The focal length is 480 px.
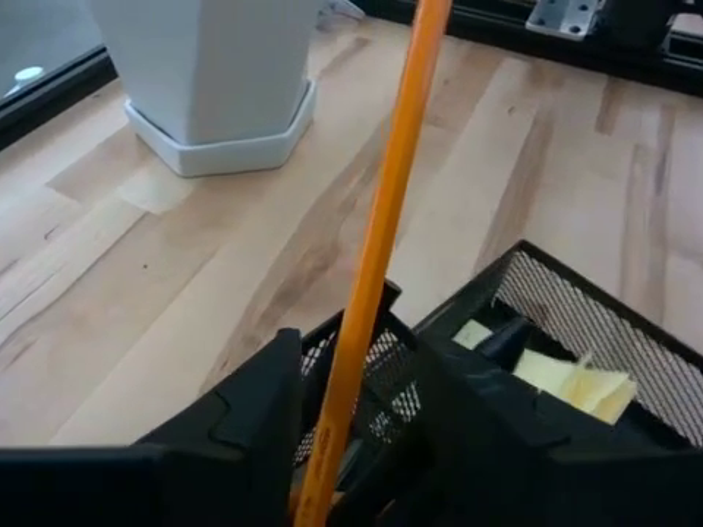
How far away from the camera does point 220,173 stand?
0.993ft

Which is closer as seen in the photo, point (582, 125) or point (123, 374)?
point (123, 374)

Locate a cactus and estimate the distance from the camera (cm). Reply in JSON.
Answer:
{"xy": [218, 73], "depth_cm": 24.9}

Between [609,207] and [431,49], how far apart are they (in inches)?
9.93

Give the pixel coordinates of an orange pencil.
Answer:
(394, 163)

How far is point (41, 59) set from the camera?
199.5 centimetres

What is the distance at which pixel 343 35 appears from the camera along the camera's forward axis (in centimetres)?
44.2

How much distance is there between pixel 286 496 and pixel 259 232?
207 mm

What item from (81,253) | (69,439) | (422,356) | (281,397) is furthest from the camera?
(81,253)

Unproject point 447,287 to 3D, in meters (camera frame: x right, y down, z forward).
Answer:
(0.051, 0.013, 0.260)

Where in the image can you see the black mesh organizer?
(643, 352)

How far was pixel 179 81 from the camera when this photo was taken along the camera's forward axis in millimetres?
252

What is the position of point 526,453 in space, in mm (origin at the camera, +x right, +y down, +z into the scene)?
(22, 24, 62)

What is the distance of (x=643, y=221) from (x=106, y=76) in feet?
1.32

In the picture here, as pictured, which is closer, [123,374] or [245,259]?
[123,374]

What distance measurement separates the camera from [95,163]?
0.998 feet

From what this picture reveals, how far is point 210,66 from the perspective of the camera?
243 millimetres

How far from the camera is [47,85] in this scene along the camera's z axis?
0.33 metres

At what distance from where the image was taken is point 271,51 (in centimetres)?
25.5

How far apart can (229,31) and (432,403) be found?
21.2 centimetres
